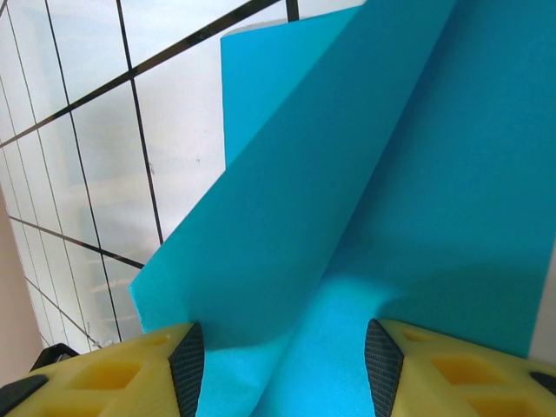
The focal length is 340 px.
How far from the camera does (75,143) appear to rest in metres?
0.234

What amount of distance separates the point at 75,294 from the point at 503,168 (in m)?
0.370

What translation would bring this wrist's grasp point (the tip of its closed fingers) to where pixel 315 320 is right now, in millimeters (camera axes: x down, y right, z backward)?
(0, 10, -15)

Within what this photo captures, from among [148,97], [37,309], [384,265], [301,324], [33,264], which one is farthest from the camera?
[37,309]

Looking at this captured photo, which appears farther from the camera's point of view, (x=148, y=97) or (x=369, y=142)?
(x=148, y=97)

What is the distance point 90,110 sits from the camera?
20.1 cm

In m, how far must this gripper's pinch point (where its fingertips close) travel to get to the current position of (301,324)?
0.021

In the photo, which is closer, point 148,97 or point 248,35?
point 248,35

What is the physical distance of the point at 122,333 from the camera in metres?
0.253

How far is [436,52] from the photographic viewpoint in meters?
0.068

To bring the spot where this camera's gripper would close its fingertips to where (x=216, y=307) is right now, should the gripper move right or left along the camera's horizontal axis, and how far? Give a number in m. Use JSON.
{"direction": "left", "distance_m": 0.018}

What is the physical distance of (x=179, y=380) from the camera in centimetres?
7.4

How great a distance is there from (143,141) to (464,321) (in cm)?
14.9

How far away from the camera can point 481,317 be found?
74 mm

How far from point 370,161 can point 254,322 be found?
0.053 m

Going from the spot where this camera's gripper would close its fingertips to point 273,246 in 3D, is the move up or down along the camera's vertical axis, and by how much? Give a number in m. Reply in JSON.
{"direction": "up", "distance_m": 0.026}

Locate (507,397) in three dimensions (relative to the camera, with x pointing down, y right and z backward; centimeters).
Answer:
(3.1, 3.8, -5.7)

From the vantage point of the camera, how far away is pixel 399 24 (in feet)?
0.217

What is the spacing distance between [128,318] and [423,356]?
220mm

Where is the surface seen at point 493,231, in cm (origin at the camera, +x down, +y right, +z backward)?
(0.4, 4.4, -6.8)

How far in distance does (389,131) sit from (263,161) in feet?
0.093

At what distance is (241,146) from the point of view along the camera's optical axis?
0.376 ft

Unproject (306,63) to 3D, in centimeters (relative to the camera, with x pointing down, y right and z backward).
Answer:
(-3.9, 0.7, -9.0)

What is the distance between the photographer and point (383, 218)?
84 mm

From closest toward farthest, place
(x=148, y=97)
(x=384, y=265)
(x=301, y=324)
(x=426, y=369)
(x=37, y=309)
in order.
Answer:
1. (x=426, y=369)
2. (x=384, y=265)
3. (x=301, y=324)
4. (x=148, y=97)
5. (x=37, y=309)

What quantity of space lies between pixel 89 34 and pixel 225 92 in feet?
0.386

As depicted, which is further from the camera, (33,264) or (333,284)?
(33,264)
